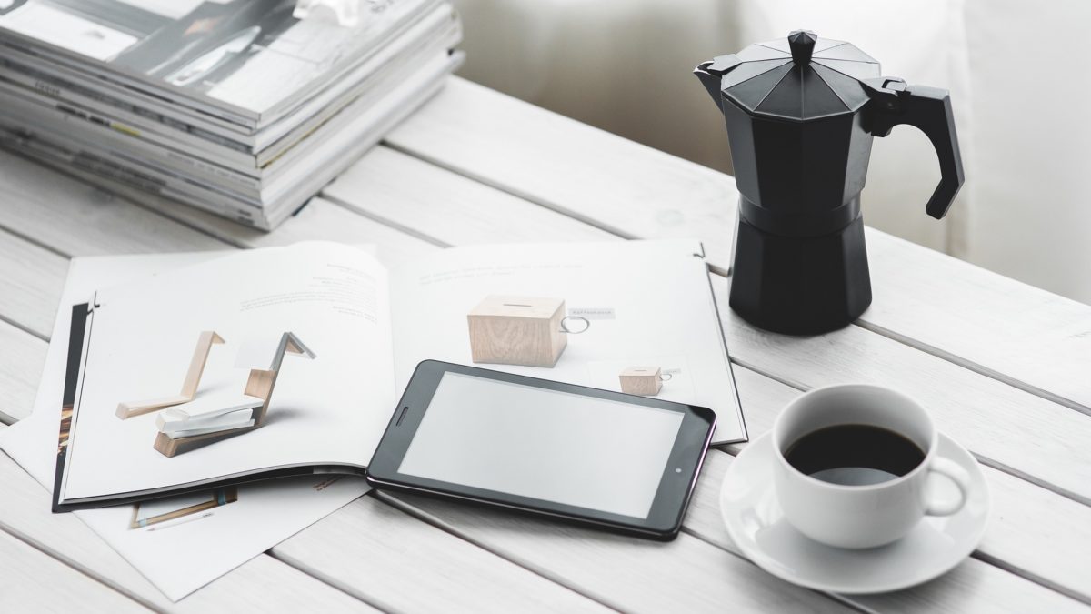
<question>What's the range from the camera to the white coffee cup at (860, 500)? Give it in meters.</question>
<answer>roughly 0.836 m</answer>
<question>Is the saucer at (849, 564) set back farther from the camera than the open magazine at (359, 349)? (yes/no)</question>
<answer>no</answer>
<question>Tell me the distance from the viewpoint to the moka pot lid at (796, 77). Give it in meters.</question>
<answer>roughly 0.940 m</answer>
